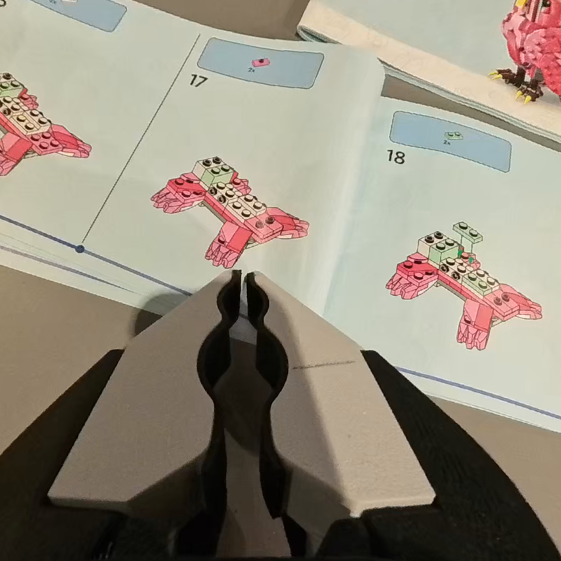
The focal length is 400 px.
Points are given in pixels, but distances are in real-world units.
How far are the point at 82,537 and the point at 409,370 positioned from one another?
0.124m

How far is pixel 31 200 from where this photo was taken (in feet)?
0.490

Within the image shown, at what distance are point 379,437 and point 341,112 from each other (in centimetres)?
14.4

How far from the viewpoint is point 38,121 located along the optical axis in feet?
0.529

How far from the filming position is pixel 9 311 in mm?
134

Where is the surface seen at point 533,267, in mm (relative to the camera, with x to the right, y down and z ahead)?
(103, -4, 179)

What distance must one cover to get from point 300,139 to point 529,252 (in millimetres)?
107

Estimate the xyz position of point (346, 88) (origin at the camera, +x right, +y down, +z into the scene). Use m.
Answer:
(0.026, -0.080, 0.182)

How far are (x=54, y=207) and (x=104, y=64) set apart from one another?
0.230 feet

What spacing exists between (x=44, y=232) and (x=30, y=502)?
114 millimetres

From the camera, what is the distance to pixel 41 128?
0.161 metres

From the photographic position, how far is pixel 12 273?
0.139 meters

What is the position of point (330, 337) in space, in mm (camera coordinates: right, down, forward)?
(12, 15, 102)

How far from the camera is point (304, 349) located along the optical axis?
0.096m

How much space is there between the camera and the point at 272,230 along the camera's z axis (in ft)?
0.528

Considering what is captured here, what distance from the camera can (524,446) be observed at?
0.152 metres

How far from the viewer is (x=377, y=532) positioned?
0.059 meters
